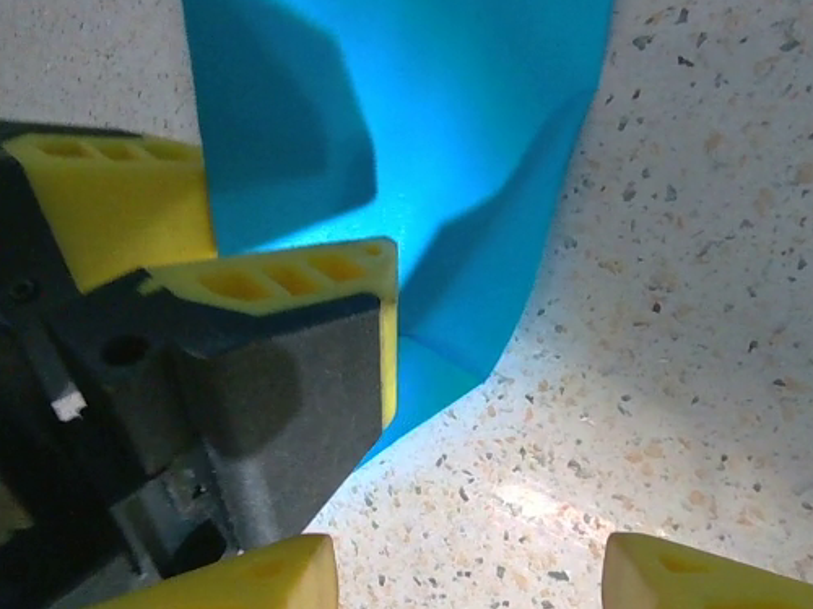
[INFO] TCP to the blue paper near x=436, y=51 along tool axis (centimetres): 10.6
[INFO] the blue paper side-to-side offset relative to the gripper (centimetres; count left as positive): +0.8
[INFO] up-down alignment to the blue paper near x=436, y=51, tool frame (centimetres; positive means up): +6.5
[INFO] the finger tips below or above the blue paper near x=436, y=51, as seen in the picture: below
